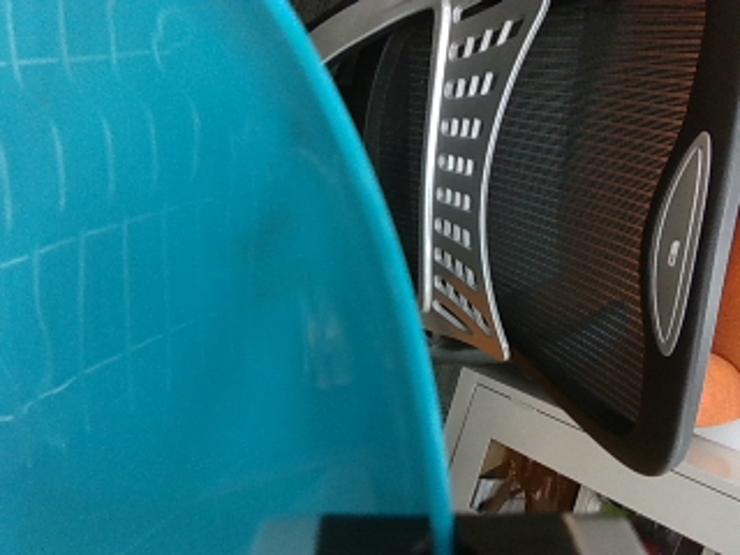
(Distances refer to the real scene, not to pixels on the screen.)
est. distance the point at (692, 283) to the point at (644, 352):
92 millimetres
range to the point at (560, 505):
1993 millimetres
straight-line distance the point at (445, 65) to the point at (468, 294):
255 millimetres
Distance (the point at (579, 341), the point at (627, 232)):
143 millimetres
